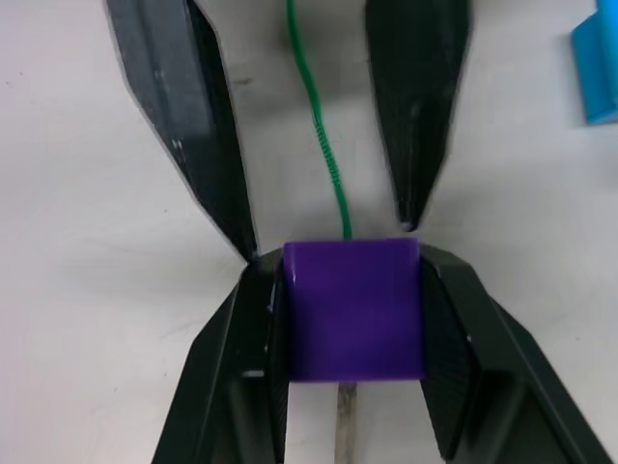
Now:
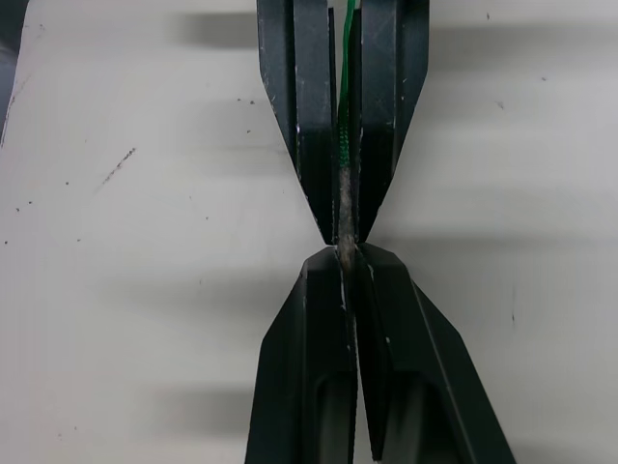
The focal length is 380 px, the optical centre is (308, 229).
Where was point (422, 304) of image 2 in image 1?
on the gripper
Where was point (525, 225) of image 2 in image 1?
out of view
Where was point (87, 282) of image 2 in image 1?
out of view
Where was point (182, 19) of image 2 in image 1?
out of view
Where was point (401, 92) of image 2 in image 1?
moved
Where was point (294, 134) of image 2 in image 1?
moved
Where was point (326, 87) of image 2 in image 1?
moved
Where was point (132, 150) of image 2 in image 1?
out of view
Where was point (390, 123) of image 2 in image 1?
moved
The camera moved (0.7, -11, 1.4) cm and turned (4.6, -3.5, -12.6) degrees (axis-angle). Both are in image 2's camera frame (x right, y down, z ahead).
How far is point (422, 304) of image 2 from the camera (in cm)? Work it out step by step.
Same point in image 1: it moves with the camera, so can't triangulate
Depth ≈ 6.9 cm
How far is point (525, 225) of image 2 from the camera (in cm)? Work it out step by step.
Same point in image 1: out of view, so can't triangulate
Depth ≈ 11.4 cm
